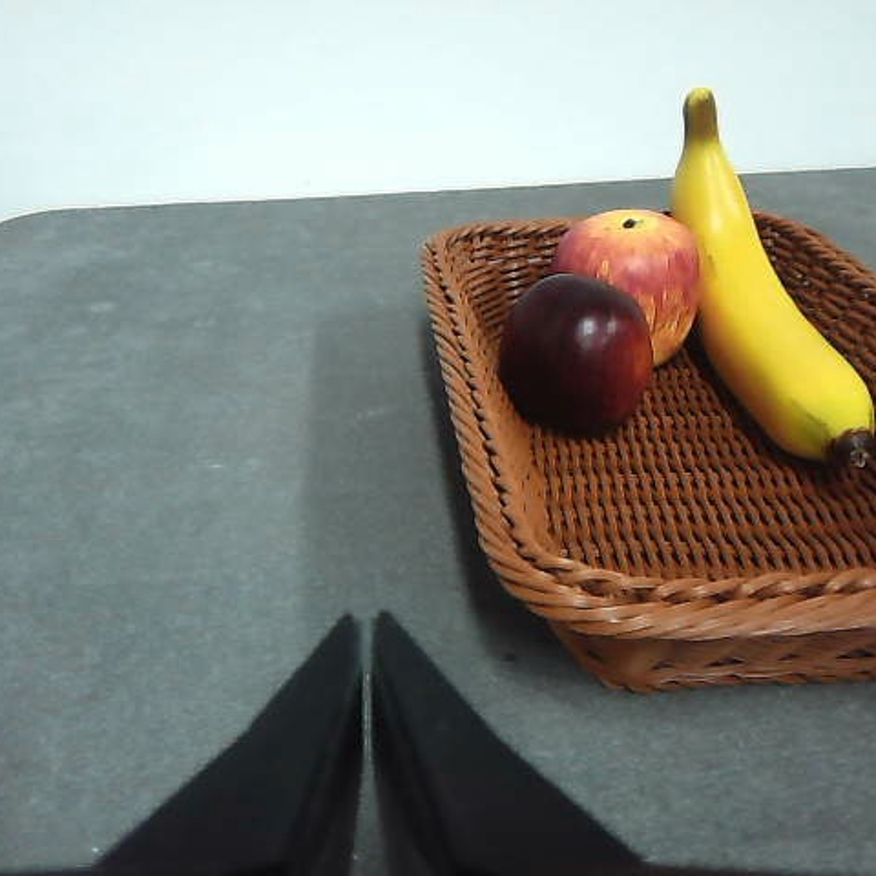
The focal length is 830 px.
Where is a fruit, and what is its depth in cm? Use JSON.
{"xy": [639, 250], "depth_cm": 37.0}
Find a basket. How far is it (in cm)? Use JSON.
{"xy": [688, 555], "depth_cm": 29.4}
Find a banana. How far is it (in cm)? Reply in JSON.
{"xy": [774, 360], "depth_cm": 33.7}
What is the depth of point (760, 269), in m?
0.386
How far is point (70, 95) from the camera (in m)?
0.657
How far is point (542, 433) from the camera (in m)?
0.361
